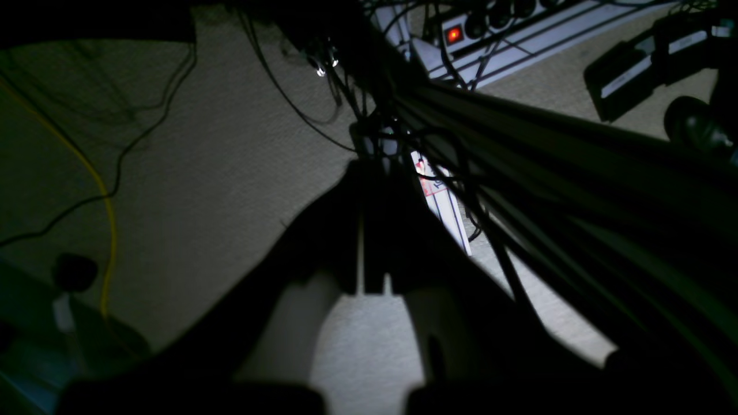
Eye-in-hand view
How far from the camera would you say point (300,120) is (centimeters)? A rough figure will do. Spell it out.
sixty centimetres

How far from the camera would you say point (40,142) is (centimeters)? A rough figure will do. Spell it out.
fifty-eight centimetres

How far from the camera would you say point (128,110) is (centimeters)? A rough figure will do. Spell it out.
fifty-seven centimetres

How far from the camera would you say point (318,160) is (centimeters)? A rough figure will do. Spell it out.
sixty-two centimetres

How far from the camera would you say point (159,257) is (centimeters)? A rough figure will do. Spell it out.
sixty-nine centimetres

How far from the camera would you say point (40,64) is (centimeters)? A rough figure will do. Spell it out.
fifty-two centimetres

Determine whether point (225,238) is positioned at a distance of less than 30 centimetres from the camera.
no

